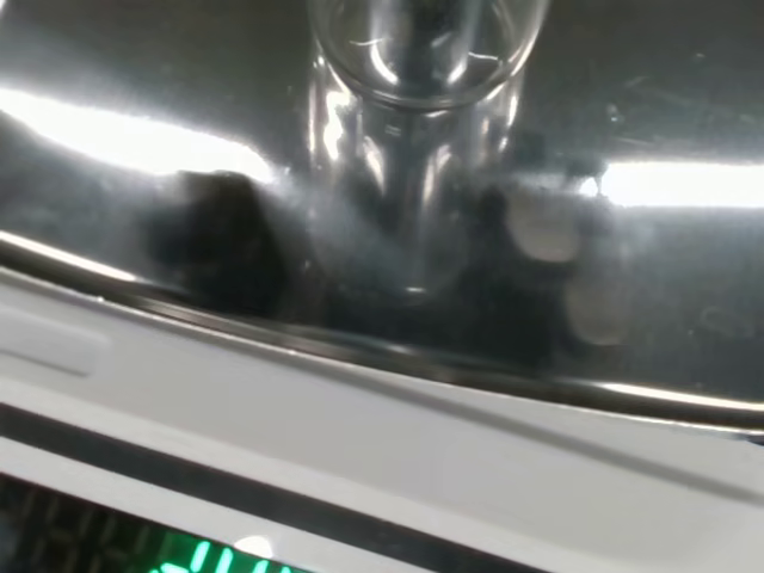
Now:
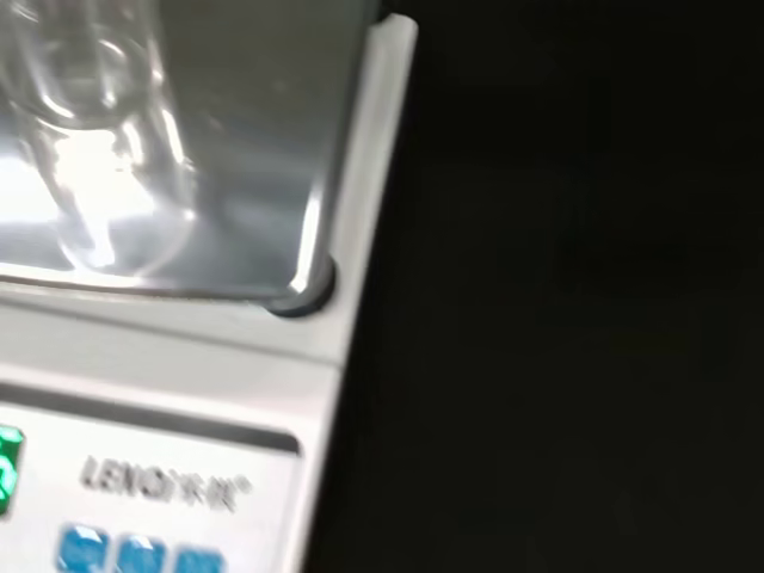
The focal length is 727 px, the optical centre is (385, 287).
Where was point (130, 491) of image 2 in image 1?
out of view
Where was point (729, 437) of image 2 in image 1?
out of view
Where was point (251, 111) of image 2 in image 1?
[672, 103]
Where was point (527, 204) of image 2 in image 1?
out of view
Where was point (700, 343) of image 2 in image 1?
out of view
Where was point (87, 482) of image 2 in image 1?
out of view
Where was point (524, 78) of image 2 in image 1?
out of view
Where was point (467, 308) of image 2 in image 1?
out of view
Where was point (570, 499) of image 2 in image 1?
out of view
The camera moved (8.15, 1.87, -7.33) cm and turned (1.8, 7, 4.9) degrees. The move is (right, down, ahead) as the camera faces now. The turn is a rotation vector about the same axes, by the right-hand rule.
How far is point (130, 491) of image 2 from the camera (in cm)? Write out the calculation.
Same point in image 1: out of view, so can't triangulate
Estimated depth ≈ 20.4 cm
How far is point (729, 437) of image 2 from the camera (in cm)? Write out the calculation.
Same point in image 1: out of view, so can't triangulate
Estimated depth ≈ 27.4 cm
